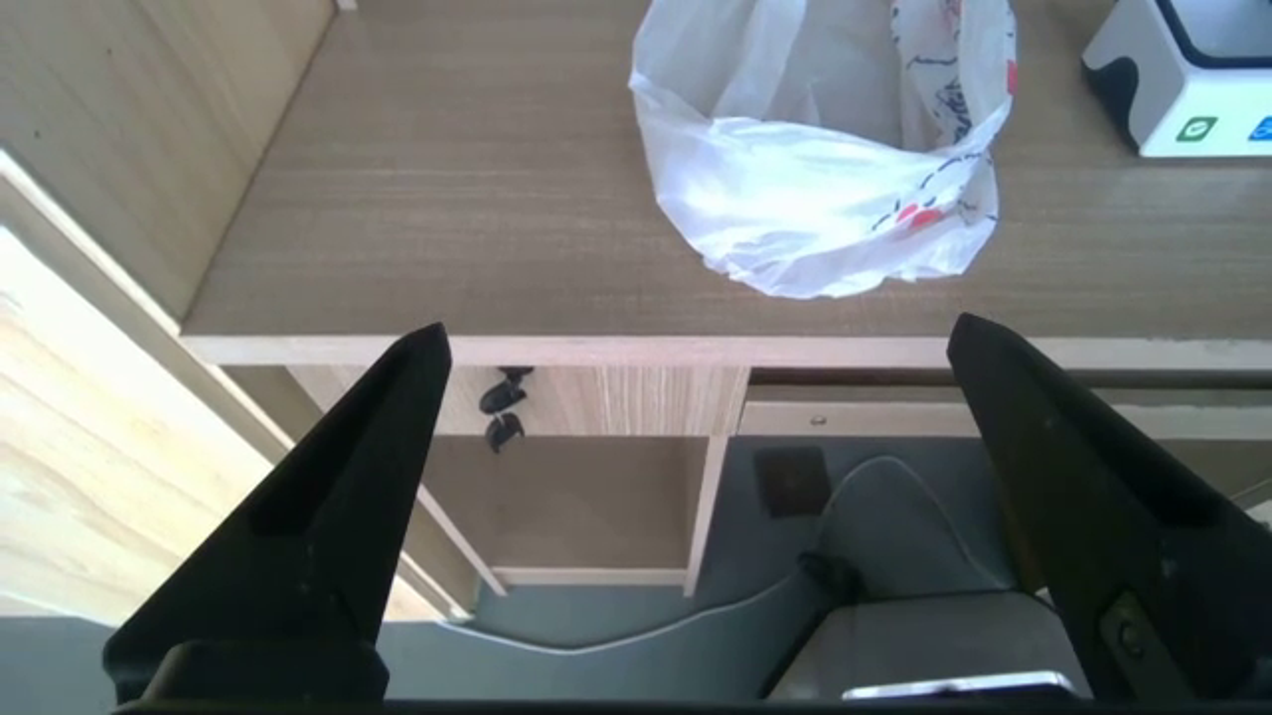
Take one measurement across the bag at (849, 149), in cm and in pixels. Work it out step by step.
Physical size ≈ 17.7 cm
Endpoints: (644, 149), (990, 149)
Size in the image = 990 - 644 = 346 px
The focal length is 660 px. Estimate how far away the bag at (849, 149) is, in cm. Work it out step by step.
Depth = focal length × physical size / size in the image = 660 × 17.7 / 346 = 33.8 cm
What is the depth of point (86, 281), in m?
0.308
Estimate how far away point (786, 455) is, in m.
1.068
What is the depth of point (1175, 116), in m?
0.408
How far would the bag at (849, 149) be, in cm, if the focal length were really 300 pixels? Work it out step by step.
Depth = focal length × physical size / size in the image = 300 × 17.7 / 346 = 15.3 cm
